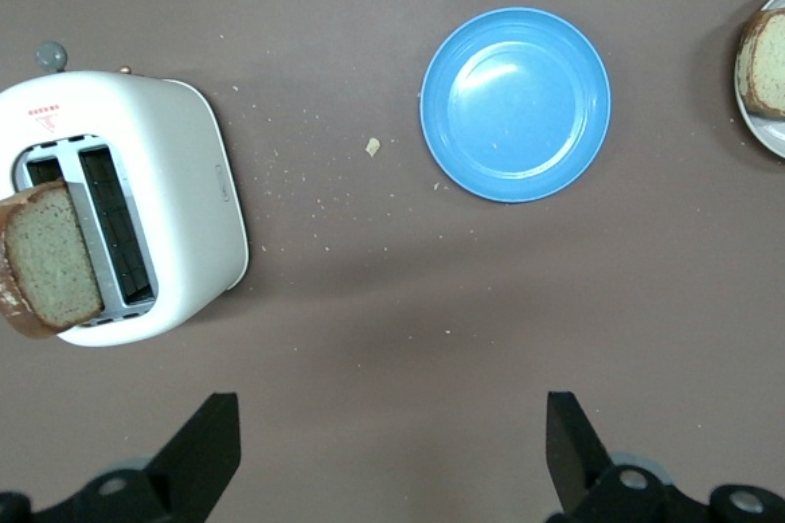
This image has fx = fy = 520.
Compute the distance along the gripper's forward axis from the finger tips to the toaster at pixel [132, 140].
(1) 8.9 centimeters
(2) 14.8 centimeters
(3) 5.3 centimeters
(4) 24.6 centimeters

(4)

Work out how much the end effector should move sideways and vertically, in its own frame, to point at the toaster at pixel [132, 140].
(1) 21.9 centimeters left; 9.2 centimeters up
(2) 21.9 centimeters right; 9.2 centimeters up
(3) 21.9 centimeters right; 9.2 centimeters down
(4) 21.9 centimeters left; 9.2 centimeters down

(1)

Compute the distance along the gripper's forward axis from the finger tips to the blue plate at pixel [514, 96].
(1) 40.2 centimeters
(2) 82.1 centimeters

(1)

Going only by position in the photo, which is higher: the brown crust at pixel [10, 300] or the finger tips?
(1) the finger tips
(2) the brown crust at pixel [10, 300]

(2)

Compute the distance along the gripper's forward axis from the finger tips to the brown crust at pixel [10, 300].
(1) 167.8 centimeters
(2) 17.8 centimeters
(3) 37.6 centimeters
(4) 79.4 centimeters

(2)

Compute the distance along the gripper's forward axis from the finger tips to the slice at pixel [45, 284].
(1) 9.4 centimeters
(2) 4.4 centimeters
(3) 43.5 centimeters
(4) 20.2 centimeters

(4)

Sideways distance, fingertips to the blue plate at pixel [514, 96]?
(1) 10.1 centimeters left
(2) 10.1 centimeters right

(2)

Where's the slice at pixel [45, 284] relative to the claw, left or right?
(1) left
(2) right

(1)

